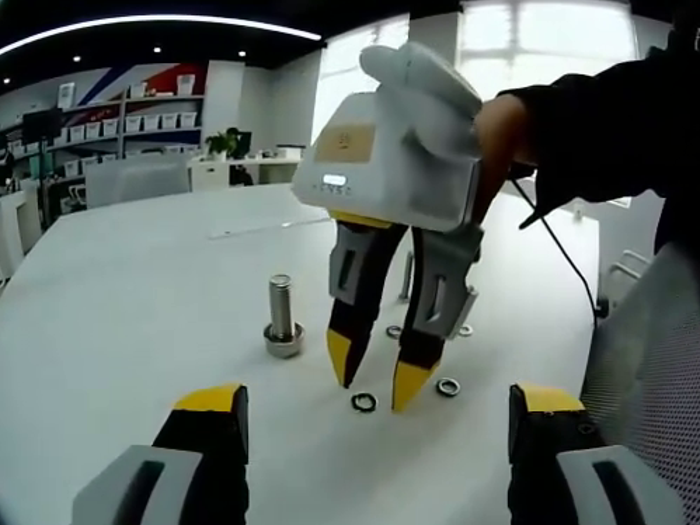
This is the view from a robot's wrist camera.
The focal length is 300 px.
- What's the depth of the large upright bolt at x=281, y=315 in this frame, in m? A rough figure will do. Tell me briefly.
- The large upright bolt at x=281, y=315 is at a depth of 0.23 m.
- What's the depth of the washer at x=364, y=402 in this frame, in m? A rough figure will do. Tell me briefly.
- The washer at x=364, y=402 is at a depth of 0.20 m.
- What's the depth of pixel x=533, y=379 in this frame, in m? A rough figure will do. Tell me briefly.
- Pixel x=533, y=379 is at a depth of 0.22 m.
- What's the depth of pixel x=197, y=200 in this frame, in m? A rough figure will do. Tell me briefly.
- Pixel x=197, y=200 is at a depth of 0.85 m.
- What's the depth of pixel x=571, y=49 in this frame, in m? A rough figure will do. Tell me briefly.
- Pixel x=571, y=49 is at a depth of 1.42 m.
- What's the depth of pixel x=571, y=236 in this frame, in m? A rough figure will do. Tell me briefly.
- Pixel x=571, y=236 is at a depth of 0.80 m.
